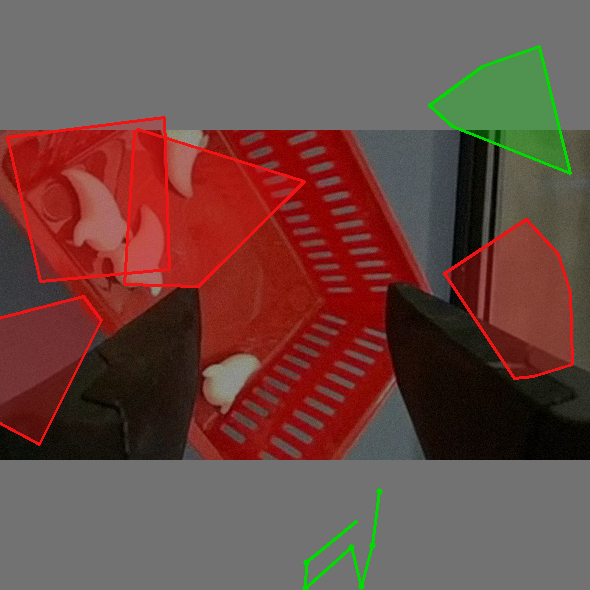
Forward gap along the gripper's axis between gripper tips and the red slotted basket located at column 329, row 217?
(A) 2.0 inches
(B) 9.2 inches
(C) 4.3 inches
C
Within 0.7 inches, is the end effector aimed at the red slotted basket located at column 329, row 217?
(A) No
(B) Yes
A
